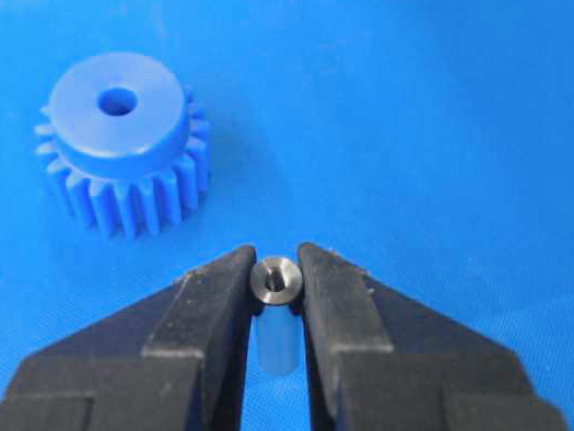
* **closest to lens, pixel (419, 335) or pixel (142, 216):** pixel (419, 335)
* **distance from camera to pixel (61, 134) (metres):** 0.246
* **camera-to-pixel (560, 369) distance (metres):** 0.254
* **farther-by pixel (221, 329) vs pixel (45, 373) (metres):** 0.022
